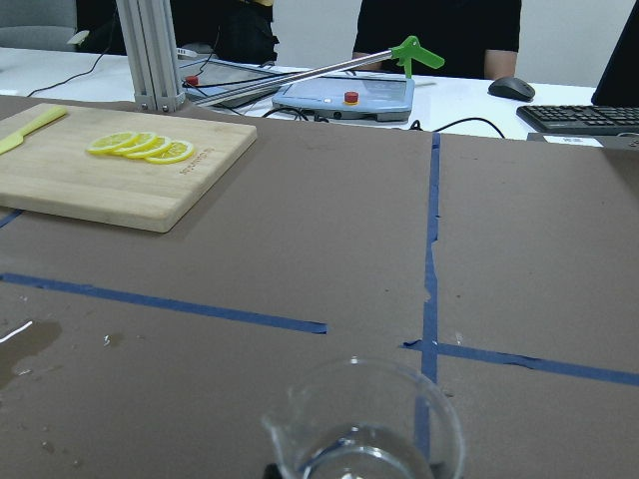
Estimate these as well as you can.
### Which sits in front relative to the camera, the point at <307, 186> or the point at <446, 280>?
The point at <446, 280>.

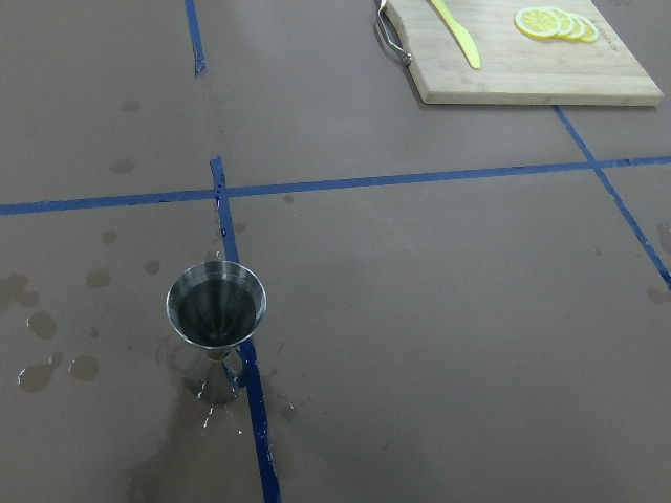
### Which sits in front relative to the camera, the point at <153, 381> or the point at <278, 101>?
The point at <153, 381>.

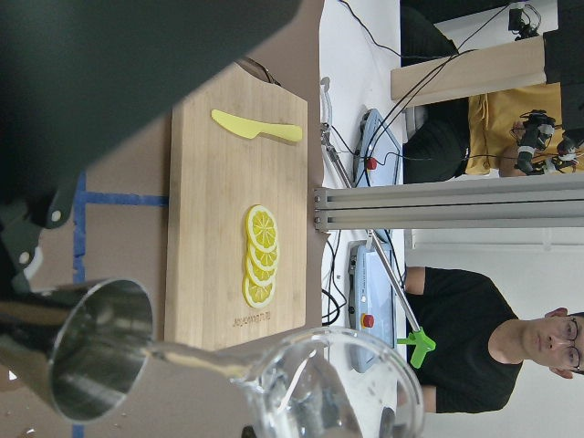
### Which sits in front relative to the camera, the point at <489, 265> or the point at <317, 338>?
The point at <317, 338>.

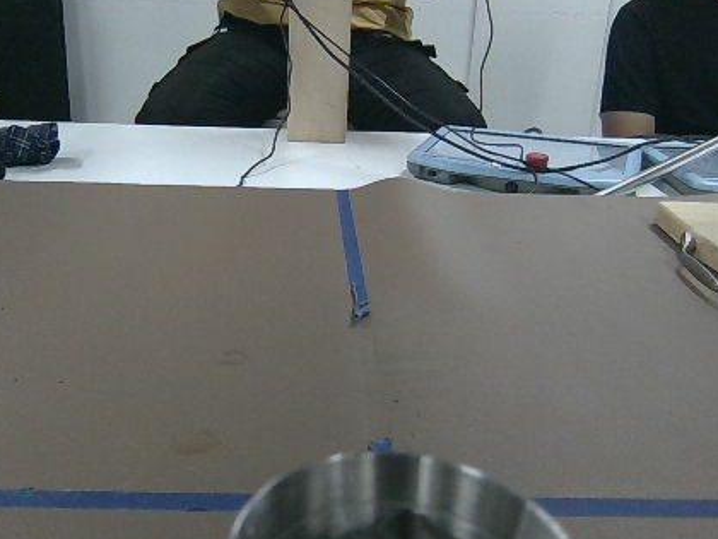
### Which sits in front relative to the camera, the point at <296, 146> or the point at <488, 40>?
The point at <296, 146>.

